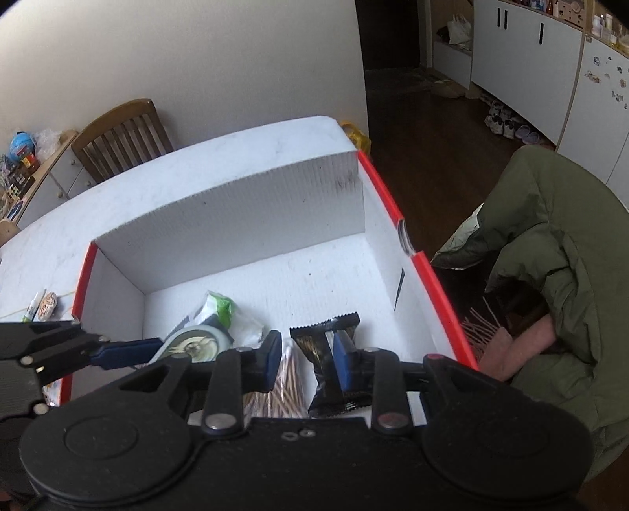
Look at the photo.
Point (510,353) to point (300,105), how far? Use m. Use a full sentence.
Point (300,105) lies at a distance from point (510,353) of about 1.182 m.
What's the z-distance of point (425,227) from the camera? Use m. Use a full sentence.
The distance from the camera to point (425,227) is 1.235 m.
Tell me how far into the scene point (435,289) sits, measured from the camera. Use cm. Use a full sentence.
Relative to the camera, point (435,289) sits at a depth of 15.4 cm.
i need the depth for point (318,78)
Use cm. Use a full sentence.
From where the picture was taken, point (318,78) is about 103.3 cm away.
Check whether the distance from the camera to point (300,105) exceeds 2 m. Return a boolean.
False
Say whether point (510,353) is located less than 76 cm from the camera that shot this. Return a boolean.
True
